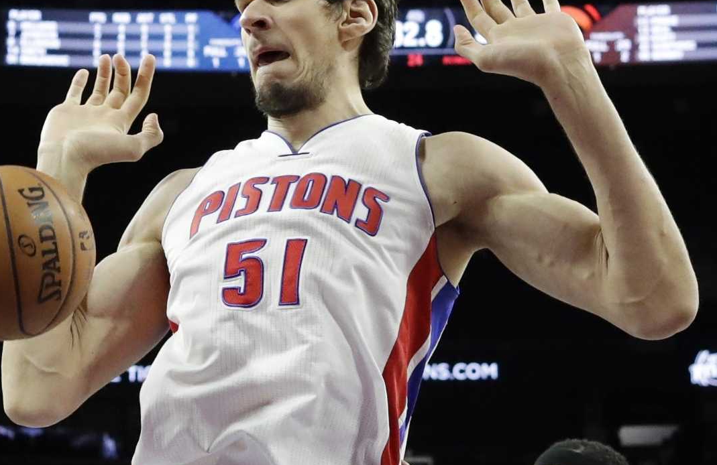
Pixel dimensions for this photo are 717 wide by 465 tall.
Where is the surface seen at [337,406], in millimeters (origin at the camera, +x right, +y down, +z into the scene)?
(-36, 289, 2395)

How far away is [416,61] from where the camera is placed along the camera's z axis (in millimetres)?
13580

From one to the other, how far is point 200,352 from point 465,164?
0.59 m

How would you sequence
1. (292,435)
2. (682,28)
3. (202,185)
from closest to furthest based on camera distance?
(292,435), (202,185), (682,28)

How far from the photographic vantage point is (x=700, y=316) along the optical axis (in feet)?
48.1

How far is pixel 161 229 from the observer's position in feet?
9.34

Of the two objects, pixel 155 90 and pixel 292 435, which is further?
pixel 155 90

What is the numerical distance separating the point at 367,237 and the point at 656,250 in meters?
0.52

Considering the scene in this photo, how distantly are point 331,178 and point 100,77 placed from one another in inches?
28.6

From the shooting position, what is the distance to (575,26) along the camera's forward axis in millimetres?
2405

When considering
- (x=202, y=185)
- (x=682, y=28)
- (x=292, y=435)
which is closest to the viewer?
(x=292, y=435)

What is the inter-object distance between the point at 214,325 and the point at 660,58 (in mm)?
11712

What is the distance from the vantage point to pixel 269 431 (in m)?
2.36

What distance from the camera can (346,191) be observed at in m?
2.58

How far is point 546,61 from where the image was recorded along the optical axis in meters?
2.31

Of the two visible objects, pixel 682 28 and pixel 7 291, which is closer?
pixel 7 291

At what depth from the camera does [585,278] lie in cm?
241

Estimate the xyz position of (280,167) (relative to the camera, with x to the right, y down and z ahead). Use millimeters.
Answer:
(-146, -122, 2675)

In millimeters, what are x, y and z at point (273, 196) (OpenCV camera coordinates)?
(-153, -65, 2602)

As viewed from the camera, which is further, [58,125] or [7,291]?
[58,125]

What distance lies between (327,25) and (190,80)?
1164 cm

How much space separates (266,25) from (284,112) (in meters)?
0.17

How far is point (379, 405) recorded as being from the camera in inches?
96.4
